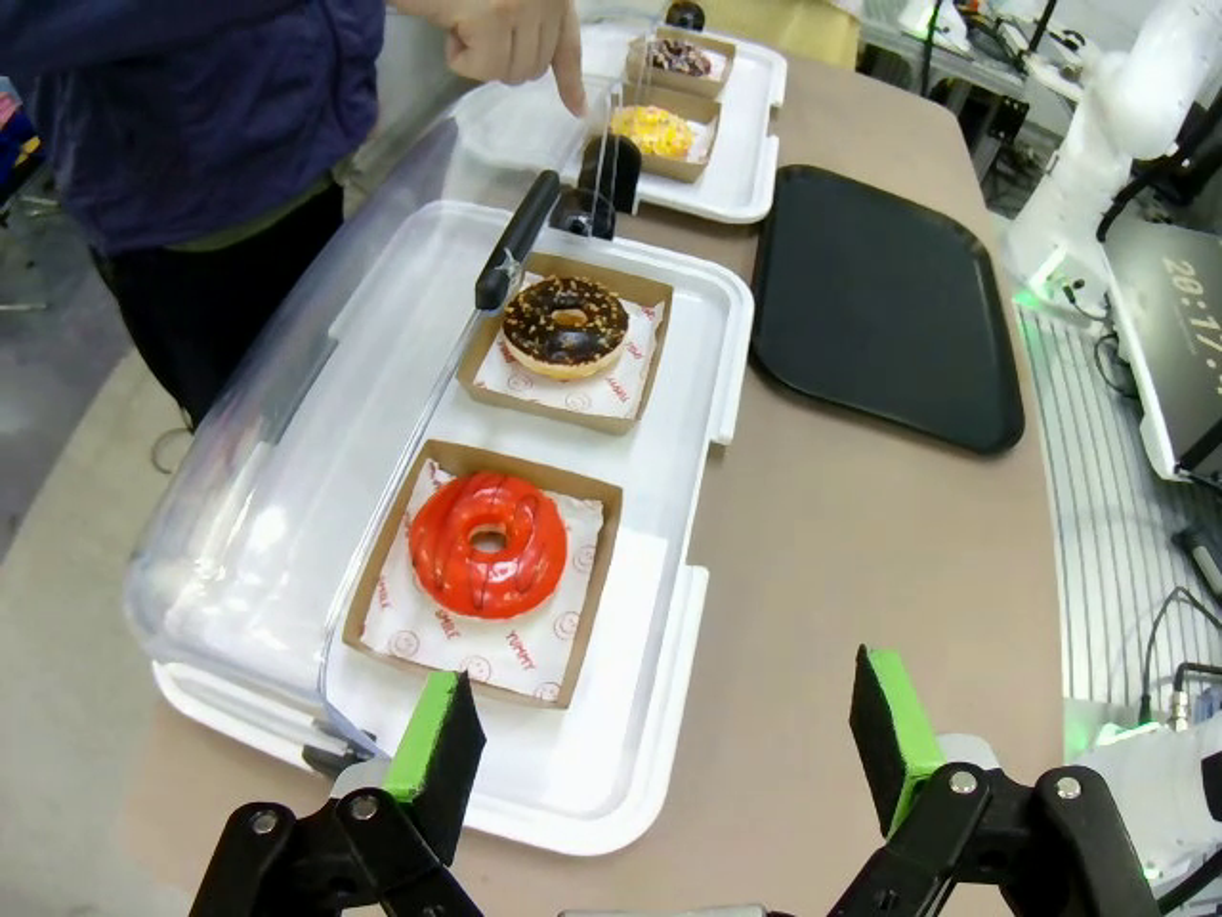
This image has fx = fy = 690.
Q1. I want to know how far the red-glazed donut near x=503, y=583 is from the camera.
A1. Roughly 0.378 meters.

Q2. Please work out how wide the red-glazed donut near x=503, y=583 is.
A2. Roughly 0.091 meters.

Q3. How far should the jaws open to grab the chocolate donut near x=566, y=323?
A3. Roughly 0.091 meters.

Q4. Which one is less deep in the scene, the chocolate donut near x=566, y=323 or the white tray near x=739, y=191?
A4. The chocolate donut.

